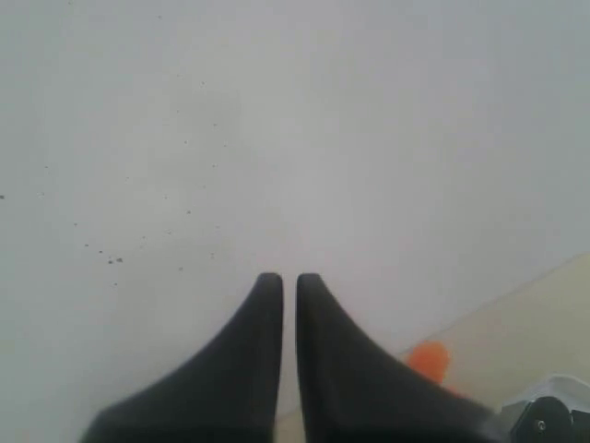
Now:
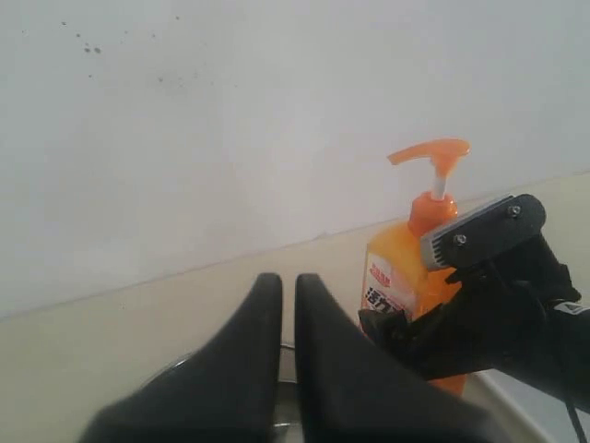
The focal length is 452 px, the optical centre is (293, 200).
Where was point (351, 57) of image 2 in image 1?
[354, 208]
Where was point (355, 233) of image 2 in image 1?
hidden
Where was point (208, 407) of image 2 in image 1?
on the gripper
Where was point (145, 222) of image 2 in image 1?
hidden
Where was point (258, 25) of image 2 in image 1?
[263, 204]
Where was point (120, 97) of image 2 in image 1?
[147, 299]
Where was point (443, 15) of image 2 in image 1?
[430, 152]
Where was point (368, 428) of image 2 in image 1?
on the gripper
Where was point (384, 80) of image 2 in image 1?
[389, 220]
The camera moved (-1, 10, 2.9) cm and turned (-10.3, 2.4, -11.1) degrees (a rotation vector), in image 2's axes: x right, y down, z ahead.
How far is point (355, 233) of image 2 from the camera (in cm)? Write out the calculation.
Match in image 1: hidden, so can't triangulate
Estimated depth: about 73.8 cm
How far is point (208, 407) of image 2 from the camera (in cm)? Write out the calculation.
Match in image 1: it moves with the camera, so can't triangulate
Estimated depth: about 5.7 cm
